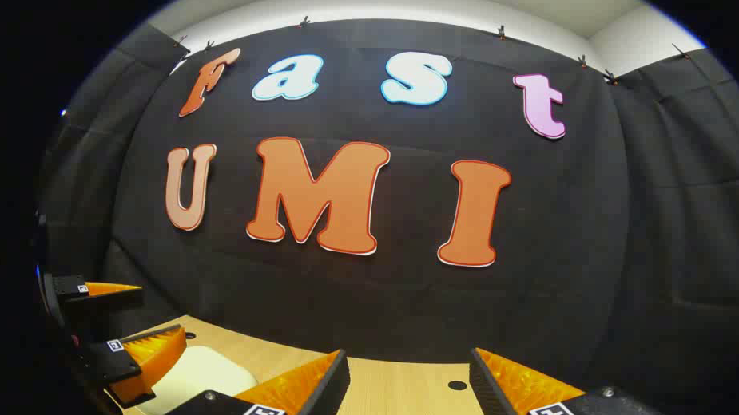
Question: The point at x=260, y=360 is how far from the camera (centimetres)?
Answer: 55cm or so.

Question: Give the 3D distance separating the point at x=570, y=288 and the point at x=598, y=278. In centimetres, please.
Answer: Just about 12cm.

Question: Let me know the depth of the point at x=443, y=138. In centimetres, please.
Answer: About 60cm.

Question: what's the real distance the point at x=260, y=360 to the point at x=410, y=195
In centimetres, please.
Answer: I get 65cm.

